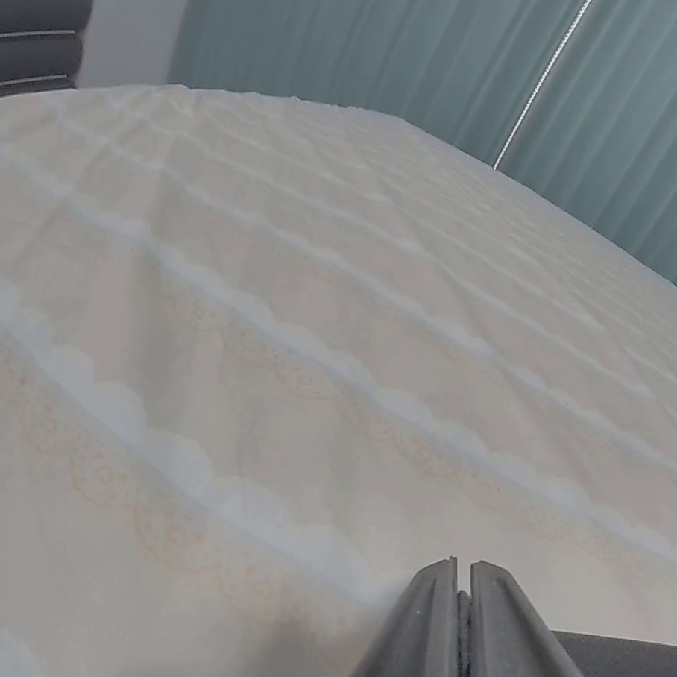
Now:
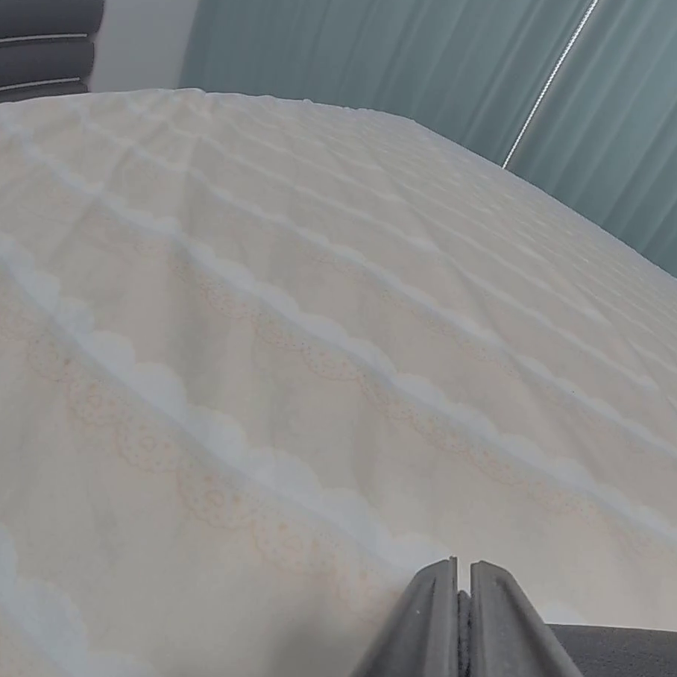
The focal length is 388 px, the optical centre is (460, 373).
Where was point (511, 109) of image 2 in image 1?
[502, 109]
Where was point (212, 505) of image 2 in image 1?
[173, 545]
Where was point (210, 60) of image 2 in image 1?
[200, 57]
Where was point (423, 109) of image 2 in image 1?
[414, 109]
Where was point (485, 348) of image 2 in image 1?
[474, 358]
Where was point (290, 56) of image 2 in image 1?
[280, 54]
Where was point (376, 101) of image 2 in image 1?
[366, 100]
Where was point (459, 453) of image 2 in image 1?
[446, 477]
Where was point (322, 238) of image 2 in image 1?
[302, 240]
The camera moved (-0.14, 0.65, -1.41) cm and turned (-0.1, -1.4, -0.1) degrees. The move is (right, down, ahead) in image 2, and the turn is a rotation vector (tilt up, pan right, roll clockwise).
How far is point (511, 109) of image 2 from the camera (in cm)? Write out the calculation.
Match in image 1: (502, 109)
Lens distortion: too large to triangulate
Depth ≈ 123.9 cm
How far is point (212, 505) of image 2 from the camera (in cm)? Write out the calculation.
Match in image 1: (173, 545)
Lens distortion: too large to triangulate
Depth ≈ 10.1 cm
